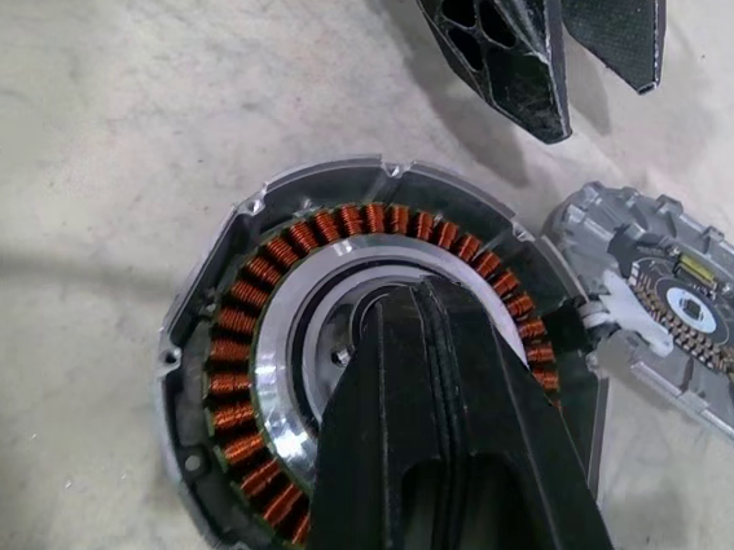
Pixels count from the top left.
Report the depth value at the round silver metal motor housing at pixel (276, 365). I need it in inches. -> Around 3.8 inches.
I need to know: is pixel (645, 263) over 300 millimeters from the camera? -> No.
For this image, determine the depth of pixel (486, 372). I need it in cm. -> Around 6.7 centimeters.
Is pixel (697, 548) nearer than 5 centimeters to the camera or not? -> No.
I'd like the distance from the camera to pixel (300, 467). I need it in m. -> Around 0.091 meters.
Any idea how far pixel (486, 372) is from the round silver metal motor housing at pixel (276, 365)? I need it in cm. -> Around 4.4 centimeters.
